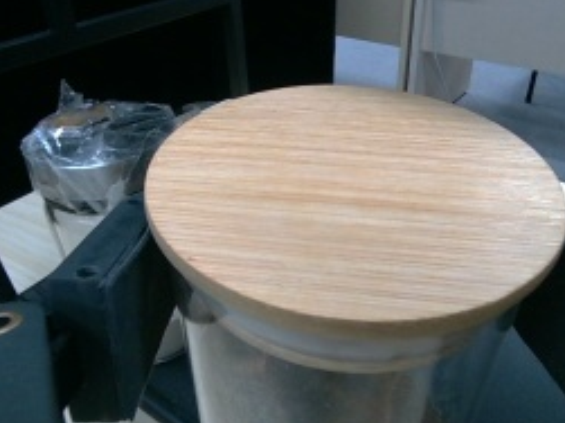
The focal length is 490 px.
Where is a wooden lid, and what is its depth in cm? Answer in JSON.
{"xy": [356, 212], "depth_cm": 7.0}
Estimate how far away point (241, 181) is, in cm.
7.8
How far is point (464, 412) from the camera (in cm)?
7.6
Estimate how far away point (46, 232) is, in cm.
32.8
